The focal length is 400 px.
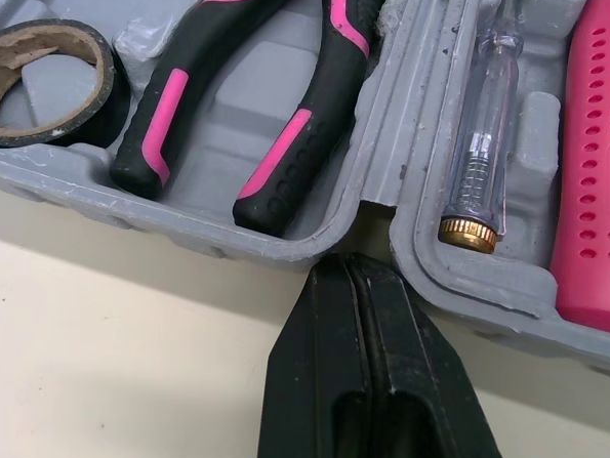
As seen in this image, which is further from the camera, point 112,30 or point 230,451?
point 112,30

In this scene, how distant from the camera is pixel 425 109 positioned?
0.09 metres

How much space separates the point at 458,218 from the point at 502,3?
0.232ft

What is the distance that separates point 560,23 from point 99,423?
0.16 meters

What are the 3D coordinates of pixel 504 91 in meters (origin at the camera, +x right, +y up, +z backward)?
(0.051, 0.035, -0.100)

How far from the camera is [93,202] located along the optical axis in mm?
83

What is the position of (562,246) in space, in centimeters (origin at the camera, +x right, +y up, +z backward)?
(5.6, -0.4, -8.6)

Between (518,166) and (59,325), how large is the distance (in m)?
0.12

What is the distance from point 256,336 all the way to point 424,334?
0.04 meters

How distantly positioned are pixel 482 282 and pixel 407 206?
0.02 m

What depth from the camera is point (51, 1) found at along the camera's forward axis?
0.12 m

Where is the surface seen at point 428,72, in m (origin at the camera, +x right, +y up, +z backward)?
(0.029, 0.037, -0.094)

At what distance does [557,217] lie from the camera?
9.6cm

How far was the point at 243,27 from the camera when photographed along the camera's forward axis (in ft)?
0.37

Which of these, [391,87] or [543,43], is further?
[543,43]

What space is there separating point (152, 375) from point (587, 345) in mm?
89

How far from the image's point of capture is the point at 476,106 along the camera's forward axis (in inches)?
3.82

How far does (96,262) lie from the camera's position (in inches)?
4.05

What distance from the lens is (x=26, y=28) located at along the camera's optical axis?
109 mm

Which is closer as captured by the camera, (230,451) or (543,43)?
(230,451)

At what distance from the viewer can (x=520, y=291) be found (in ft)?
0.24
